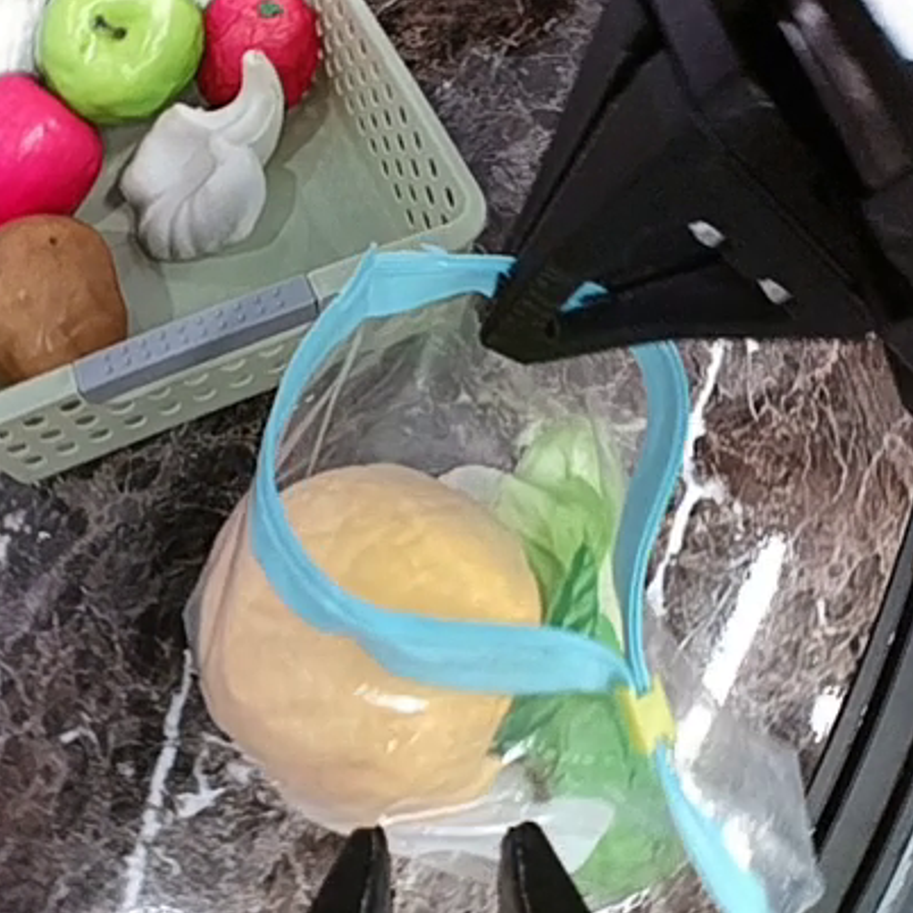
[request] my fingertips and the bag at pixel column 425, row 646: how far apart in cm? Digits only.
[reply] 3.7
